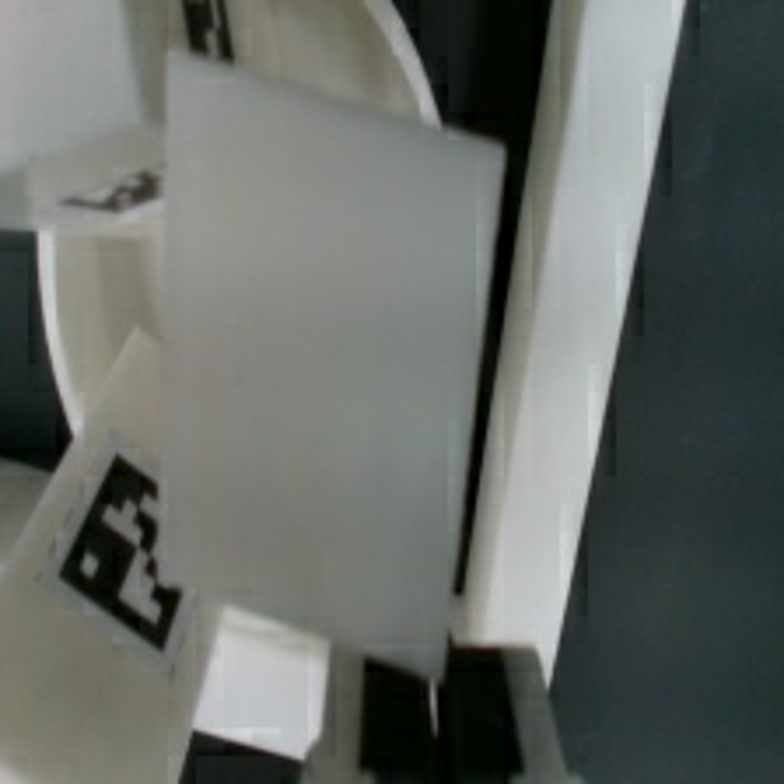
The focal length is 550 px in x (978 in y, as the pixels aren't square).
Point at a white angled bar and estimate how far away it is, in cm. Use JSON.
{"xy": [607, 64], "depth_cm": 11.8}
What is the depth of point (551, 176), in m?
0.127
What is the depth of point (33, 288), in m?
0.164
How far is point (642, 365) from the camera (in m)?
0.163
